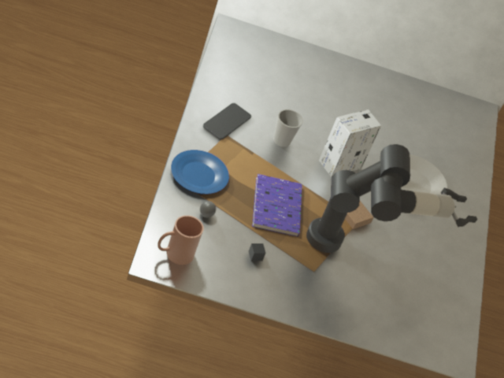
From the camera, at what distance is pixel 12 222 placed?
4378mm

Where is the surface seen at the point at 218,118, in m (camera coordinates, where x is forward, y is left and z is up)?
(3.697, 0.092, 0.194)

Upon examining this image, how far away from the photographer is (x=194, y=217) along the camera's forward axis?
3296 millimetres

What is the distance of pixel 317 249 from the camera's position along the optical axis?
11.357 ft

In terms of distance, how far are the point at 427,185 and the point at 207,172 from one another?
0.634m

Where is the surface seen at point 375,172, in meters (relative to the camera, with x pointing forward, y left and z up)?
(3.292, -0.302, 0.041)

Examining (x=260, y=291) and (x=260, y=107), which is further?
(x=260, y=107)

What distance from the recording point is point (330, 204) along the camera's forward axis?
334.8 centimetres

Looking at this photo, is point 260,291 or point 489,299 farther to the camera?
point 489,299

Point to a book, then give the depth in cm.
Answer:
[277,205], 351.9 cm

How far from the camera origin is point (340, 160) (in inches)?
142.85

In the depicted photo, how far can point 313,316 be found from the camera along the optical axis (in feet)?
10.888

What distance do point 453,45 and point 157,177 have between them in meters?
1.237

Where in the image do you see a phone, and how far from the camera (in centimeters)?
(227, 120), 370.0 centimeters

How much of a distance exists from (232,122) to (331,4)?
0.510 meters

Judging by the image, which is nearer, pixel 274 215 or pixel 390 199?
pixel 390 199

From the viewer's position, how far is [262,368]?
13.891ft

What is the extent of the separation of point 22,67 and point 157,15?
0.653m

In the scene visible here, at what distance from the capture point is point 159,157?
15.570 ft
